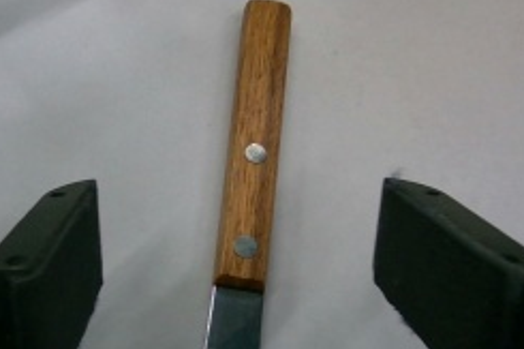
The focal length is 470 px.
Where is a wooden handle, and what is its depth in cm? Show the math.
Location: (249, 193)
Edges: (229, 142), (278, 147)
Apparent size = sqrt((278 - 229)^2 + (147 - 142)^2) = 49 px
Physical size: about 1.4 cm
Depth = focal length * physical size / apparent size = 470 * 1.4 / 49 = 13.4 cm
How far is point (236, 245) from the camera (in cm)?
11.9
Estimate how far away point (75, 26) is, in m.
0.16
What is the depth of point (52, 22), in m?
0.16
